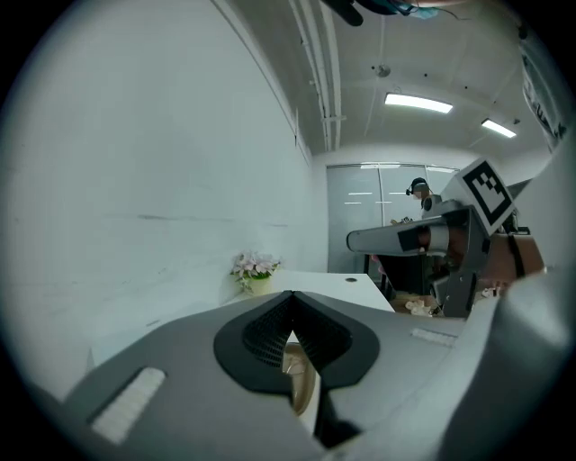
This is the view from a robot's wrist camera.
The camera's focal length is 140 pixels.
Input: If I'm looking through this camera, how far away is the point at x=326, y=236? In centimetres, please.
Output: 247.1 cm
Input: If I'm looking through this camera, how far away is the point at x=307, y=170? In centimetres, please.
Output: 200.2 cm
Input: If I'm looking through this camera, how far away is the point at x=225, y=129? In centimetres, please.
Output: 43.3 cm
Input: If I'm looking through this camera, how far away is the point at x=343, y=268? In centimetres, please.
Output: 242.3 cm
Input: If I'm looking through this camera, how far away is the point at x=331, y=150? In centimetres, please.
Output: 242.4 cm
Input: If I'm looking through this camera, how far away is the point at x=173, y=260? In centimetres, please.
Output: 28.2 cm
